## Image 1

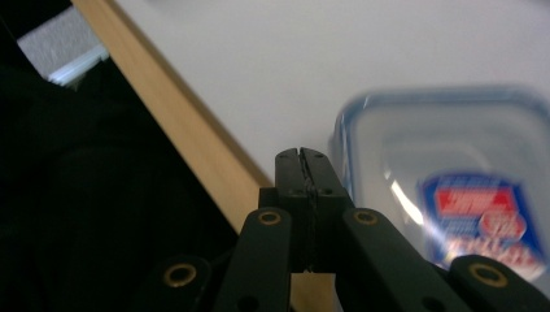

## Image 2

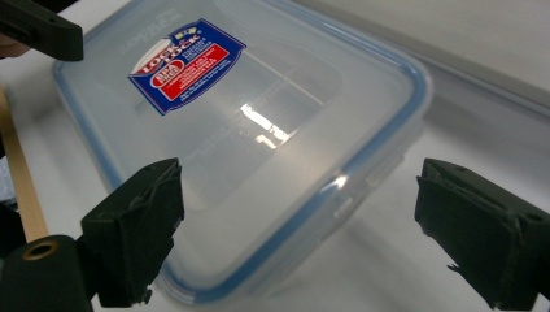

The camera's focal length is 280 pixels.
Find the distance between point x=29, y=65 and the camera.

About 322 mm.

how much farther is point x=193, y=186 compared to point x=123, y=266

My estimate is 119 mm.

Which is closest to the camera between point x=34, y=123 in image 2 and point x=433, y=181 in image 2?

Point x=433, y=181 in image 2 is in front.

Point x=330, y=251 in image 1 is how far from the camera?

81 mm.

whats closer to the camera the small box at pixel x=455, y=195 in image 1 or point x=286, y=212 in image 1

That's point x=286, y=212 in image 1.

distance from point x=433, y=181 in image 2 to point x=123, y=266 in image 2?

About 84 mm apart.

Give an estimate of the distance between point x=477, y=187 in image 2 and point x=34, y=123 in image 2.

It comes to 349 mm.

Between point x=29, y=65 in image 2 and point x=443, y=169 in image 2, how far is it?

roughly 424 mm

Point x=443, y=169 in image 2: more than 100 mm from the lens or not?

no

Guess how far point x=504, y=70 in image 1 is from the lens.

About 177 mm from the camera.

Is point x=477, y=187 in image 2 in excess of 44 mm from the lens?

yes

